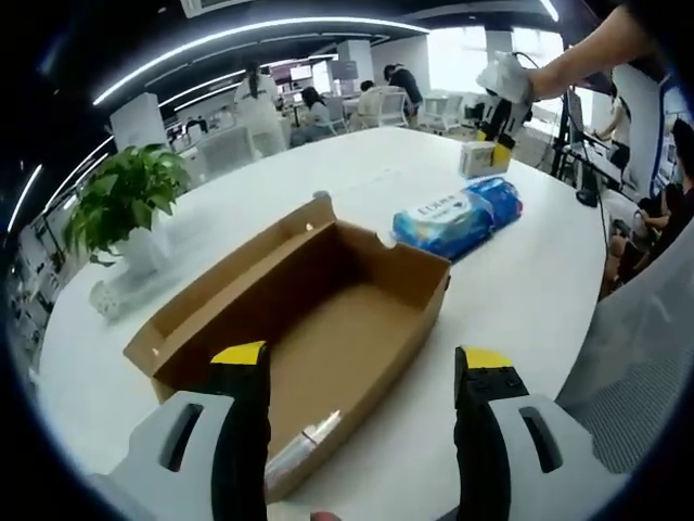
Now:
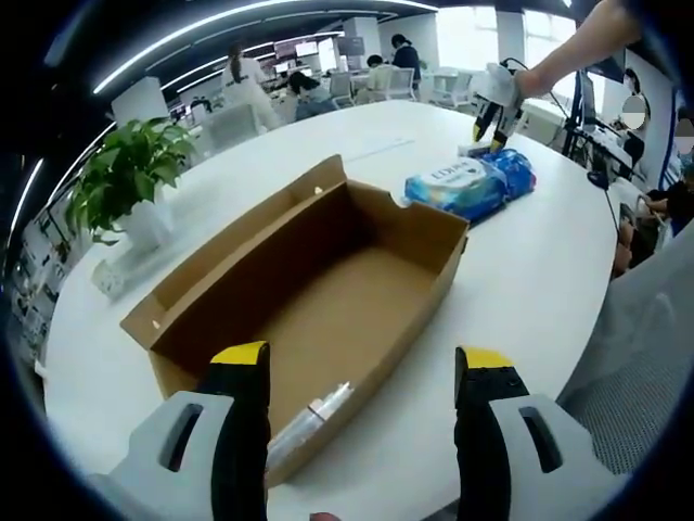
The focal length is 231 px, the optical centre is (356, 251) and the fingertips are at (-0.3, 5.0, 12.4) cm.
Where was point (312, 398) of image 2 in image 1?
[306, 425]
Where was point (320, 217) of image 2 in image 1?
[312, 254]
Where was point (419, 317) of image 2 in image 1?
[405, 350]
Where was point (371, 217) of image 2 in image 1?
[360, 255]
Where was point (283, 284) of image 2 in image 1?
[278, 319]
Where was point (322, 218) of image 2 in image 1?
[314, 255]
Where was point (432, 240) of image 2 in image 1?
[416, 278]
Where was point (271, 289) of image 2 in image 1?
[267, 323]
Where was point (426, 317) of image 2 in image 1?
[413, 349]
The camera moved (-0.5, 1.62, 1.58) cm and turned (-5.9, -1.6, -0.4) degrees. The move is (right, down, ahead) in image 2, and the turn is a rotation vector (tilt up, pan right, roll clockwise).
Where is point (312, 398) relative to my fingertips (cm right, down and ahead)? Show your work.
Match in image 1: (306, 425)
Lens distortion: too large to triangulate
Depth by eye ≈ 17.8 cm
Right of the camera ≈ -4.1 cm
Down from the camera ≈ 13.5 cm
Offset = (right, down, depth) - fingertips = (-4.1, 13.5, 17.8) - (-0.3, 5.0, 12.4) = (-3.8, 8.5, 5.4) cm
Between the fingers? no
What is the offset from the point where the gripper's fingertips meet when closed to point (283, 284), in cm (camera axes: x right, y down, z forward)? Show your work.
Match in image 1: (278, 319)
Lens distortion: small
Without the rotation = (278, 319) rotated by (5.9, 1.6, 0.4) degrees = (287, 293)
Shift in y = 293 - 284 = 9 px, too small to triangulate
Depth by eye ≈ 24.9 cm
Right of the camera ≈ -8.2 cm
Down from the camera ≈ 3.8 cm
Offset = (right, down, depth) - fingertips = (-8.2, 3.8, 24.9) - (-0.3, 5.0, 12.4) = (-7.9, -1.2, 12.5) cm
Between the fingers? no
